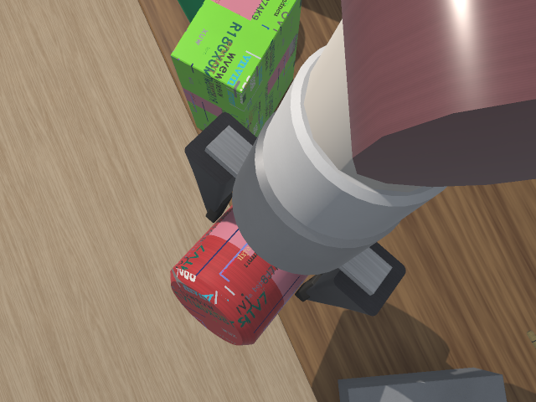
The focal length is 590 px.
3D dist the box seen at (238,59) to the spot at (141,166) ... 1048 mm
est. distance the spot at (89,20) to the spot at (368,164) ... 1512 mm
the spot at (404,390) vs the spot at (89,20) farther ... the spot at (89,20)
more distant: the spot at (368,164) or the box seen at (238,59) ... the box seen at (238,59)
farther of the spot at (141,166) and the spot at (261,131) ... the spot at (141,166)
